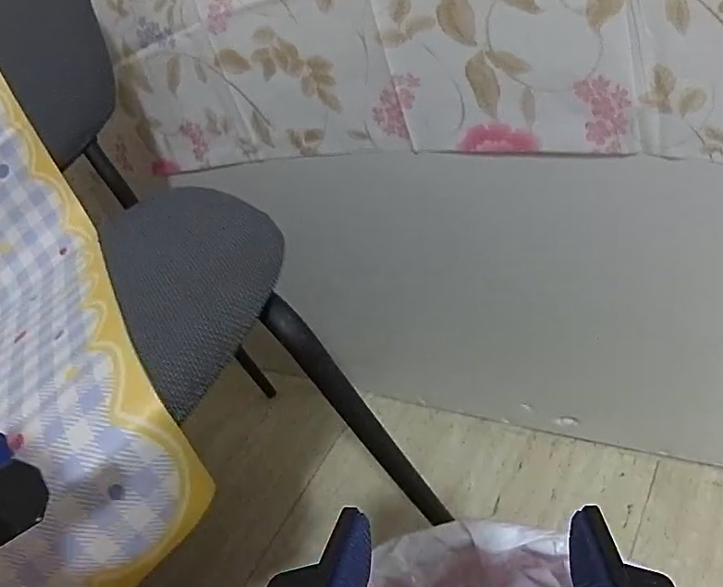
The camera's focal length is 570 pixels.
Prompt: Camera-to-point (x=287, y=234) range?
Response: about 72.7 cm

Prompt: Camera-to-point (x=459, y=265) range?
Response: about 60.4 cm

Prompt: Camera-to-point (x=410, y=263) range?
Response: about 64.2 cm

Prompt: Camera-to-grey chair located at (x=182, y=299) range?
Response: about 33.6 cm

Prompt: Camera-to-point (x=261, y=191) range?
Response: about 69.9 cm

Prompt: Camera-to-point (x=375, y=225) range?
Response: about 63.2 cm

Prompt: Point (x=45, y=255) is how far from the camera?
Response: about 54.8 cm

